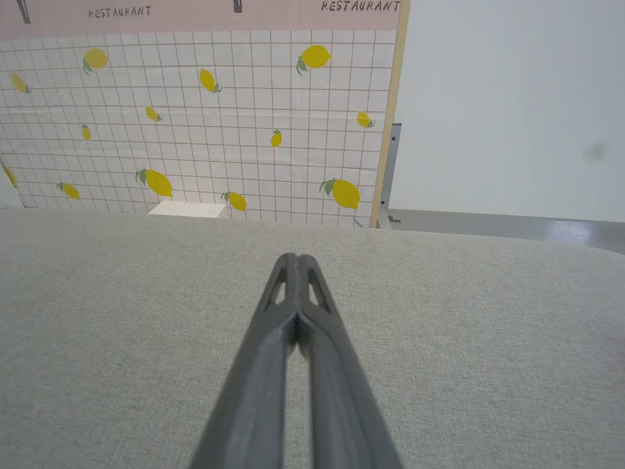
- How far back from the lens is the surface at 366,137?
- About 34.1 inches.
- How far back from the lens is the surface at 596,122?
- About 37.5 inches.
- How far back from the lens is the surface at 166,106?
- About 34.0 inches.
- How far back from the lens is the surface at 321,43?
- About 30.2 inches.
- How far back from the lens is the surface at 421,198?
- About 44.1 inches.
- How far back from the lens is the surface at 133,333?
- About 10.6 inches.
